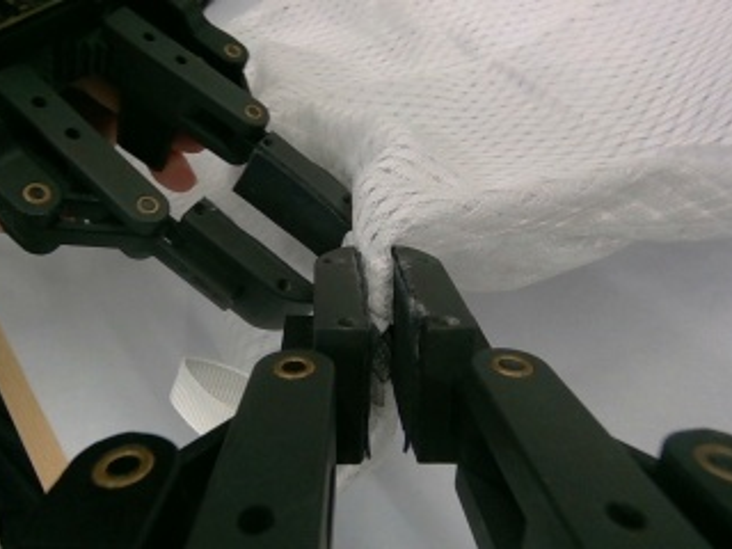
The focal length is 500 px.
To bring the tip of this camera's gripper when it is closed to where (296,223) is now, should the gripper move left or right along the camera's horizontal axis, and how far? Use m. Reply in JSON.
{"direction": "left", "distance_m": 0.026}

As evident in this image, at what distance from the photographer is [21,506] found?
0.822 feet

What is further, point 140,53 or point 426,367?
point 140,53

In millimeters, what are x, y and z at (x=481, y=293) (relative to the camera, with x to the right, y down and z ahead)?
(41, 7, 179)

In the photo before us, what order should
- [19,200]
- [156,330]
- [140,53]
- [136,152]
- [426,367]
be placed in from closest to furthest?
1. [426,367]
2. [19,200]
3. [140,53]
4. [136,152]
5. [156,330]

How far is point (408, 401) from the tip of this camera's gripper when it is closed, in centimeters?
3.1

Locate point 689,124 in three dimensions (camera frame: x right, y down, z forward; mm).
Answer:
(118, -55, 185)

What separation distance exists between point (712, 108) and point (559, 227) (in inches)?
3.47

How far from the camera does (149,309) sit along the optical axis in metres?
0.224

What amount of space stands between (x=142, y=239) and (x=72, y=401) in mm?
133

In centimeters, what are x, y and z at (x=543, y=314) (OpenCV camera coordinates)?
(6.0, 1.4, 17.3)

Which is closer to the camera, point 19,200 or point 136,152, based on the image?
point 19,200

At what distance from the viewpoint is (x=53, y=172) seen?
0.121m

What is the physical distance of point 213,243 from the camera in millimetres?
129

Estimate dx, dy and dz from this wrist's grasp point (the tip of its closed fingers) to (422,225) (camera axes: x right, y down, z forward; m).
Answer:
(0.010, -0.021, 0.013)

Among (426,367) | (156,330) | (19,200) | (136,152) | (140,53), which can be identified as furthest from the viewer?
(156,330)

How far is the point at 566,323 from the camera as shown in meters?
0.169

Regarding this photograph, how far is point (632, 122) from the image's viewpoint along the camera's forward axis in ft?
0.635

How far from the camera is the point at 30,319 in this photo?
0.244m

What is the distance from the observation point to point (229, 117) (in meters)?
0.140

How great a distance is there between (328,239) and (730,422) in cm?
12.8

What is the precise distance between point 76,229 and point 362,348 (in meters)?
0.086

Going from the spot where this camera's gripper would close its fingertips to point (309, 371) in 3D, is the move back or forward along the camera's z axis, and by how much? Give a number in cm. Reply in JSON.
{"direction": "back", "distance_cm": 4.1}

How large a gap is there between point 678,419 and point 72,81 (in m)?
0.203

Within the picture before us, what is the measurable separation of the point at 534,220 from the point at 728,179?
60 mm

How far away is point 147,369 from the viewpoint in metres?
0.211

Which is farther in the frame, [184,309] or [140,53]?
[184,309]
